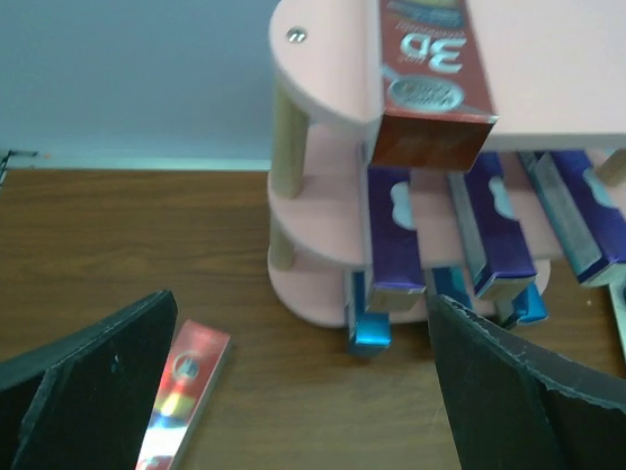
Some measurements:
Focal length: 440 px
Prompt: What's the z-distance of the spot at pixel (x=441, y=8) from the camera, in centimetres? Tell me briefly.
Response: About 25 centimetres.

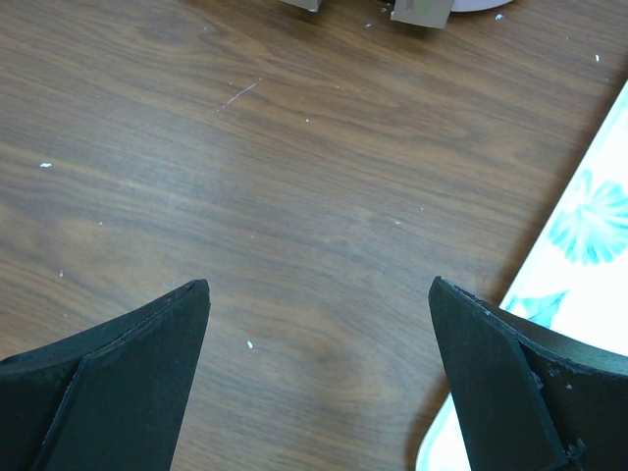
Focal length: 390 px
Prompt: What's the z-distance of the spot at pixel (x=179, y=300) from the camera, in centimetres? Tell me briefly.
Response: About 12 centimetres.

